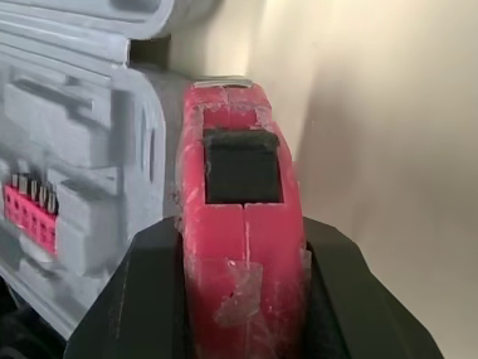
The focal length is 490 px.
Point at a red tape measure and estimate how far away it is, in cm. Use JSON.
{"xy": [239, 243], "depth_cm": 6.7}
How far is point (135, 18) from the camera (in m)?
0.138
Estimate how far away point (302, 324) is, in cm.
6.8
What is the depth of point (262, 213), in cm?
6.8
